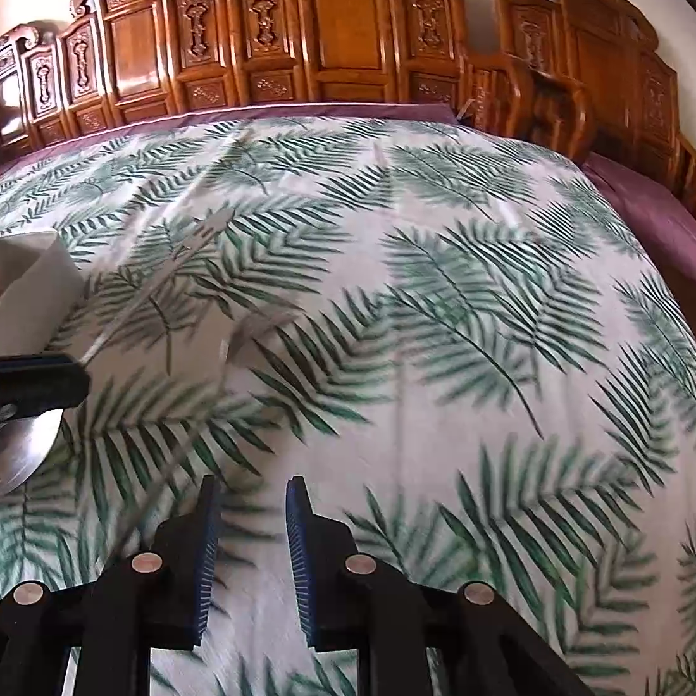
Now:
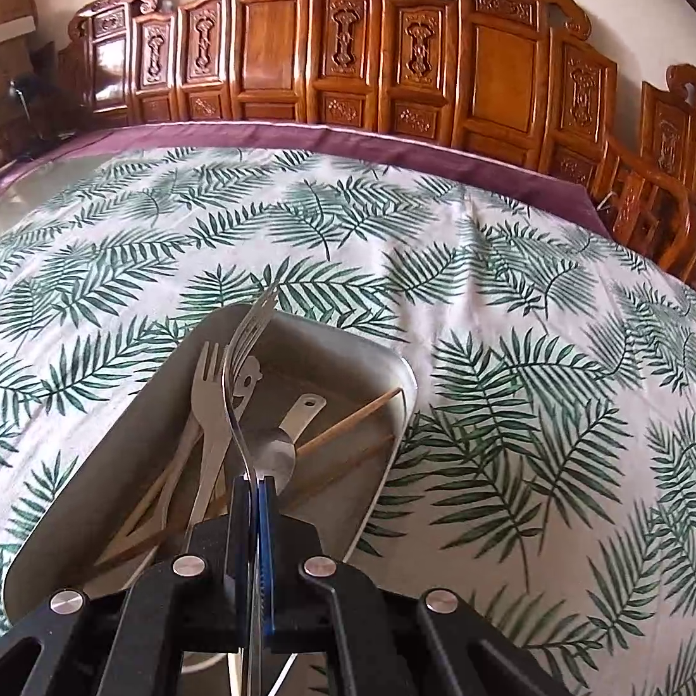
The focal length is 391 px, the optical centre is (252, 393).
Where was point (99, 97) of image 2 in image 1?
[3, 132]
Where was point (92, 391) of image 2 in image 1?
out of view
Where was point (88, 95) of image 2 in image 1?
out of view
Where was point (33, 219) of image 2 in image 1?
out of view
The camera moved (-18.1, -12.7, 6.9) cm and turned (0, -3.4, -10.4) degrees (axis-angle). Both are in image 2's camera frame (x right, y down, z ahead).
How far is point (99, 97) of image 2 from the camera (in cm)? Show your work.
In image 1: (3, 132)
Lens distortion: too large to triangulate
Depth by eye ≈ 119.8 cm
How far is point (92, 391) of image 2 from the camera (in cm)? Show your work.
In image 1: out of view, so can't triangulate
Depth by eye ≈ 26.4 cm
